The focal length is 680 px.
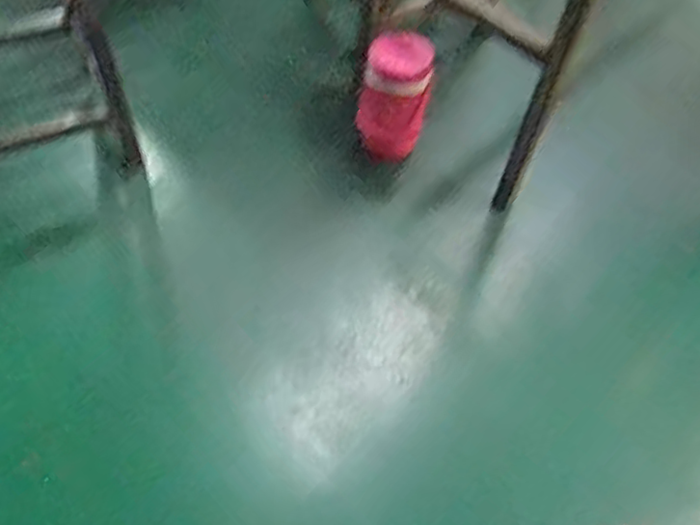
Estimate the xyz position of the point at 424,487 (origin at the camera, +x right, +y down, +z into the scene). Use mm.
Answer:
(115, 346, 1046)

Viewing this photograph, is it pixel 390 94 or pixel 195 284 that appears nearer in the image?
pixel 390 94

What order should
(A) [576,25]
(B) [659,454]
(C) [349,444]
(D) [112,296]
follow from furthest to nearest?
(B) [659,454] → (D) [112,296] → (C) [349,444] → (A) [576,25]

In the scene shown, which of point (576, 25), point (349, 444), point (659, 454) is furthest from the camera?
point (659, 454)

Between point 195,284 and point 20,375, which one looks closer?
point 20,375

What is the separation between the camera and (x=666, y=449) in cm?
132.2

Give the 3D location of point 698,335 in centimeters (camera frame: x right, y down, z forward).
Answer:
(60.6, 12.7, 118.4)

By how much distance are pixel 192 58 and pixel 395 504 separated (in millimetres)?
1288

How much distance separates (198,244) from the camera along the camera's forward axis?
1338 millimetres

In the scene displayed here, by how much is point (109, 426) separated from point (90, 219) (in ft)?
1.18

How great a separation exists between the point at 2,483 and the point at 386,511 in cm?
60.3

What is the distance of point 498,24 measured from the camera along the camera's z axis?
41.17 inches

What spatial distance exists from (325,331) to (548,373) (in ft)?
1.70

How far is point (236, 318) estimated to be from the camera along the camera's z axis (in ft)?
4.38

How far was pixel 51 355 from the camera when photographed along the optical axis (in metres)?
1.15

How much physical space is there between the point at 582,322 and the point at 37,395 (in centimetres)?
97.6

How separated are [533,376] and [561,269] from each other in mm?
235

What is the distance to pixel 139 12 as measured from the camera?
1.79 meters

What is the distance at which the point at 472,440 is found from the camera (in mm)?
1131

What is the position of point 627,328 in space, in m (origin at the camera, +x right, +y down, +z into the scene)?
(0.511, 0.122, 1.254)

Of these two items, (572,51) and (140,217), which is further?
(140,217)

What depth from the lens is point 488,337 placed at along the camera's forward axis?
1338 mm

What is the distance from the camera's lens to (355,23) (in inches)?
52.62
